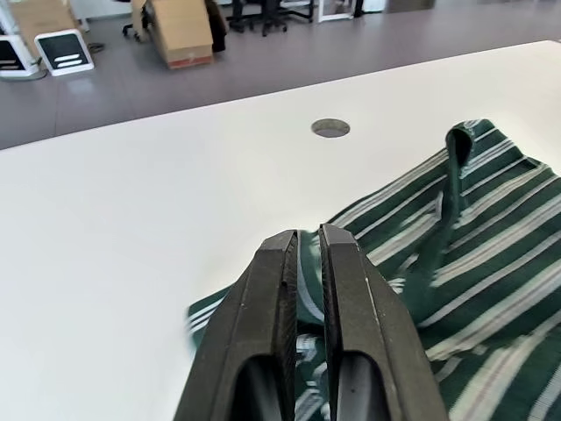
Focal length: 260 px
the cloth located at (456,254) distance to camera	0.200 m
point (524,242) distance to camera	0.204 m
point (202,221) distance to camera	0.257 m
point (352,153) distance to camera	0.327 m
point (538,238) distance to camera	0.205 m
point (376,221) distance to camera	0.234 m
